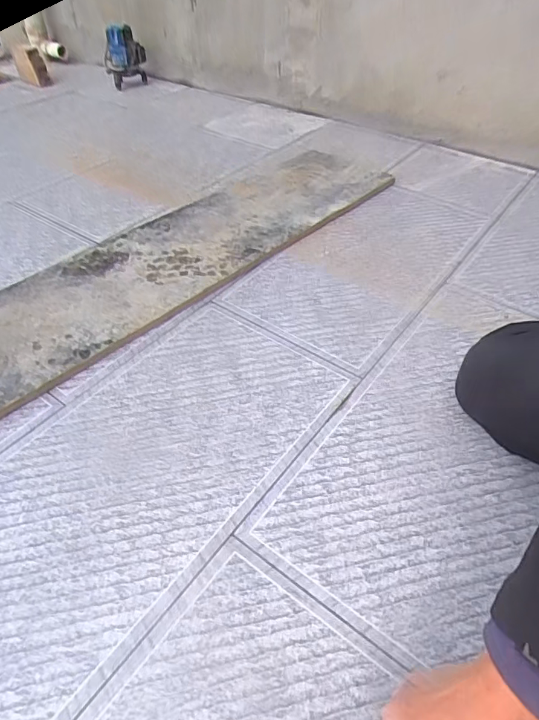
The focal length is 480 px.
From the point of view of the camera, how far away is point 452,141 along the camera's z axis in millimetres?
1300

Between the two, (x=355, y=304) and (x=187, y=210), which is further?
(x=187, y=210)

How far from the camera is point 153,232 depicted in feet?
3.11

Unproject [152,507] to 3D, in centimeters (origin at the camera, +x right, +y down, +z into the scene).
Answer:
(-13.6, 17.1, 55.8)

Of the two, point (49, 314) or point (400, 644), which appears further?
point (49, 314)

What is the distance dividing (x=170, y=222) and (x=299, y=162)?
0.41m

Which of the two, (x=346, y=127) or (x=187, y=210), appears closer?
(x=187, y=210)

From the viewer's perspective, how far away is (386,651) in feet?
1.50

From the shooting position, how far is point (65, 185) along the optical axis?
1.12 metres

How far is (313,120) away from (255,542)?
1315 mm

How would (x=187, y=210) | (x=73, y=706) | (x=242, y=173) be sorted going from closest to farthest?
(x=73, y=706), (x=187, y=210), (x=242, y=173)

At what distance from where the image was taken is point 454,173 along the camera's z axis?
3.991ft

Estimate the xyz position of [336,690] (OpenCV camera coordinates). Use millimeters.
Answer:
(60, 299, 434)

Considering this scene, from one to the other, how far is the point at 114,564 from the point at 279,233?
0.67 meters

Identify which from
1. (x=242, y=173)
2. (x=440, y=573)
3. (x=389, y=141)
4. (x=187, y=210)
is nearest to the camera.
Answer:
(x=440, y=573)

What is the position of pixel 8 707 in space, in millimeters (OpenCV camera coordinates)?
(-230, 306, 423)

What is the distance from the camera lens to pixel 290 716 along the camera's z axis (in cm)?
42.1

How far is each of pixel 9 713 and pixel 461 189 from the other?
1.23m

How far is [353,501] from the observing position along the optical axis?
56.6 centimetres

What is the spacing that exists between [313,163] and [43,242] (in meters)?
0.66

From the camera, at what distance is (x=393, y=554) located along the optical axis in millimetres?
522

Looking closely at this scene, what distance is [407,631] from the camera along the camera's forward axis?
47.0 cm

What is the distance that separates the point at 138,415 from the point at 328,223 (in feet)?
1.92
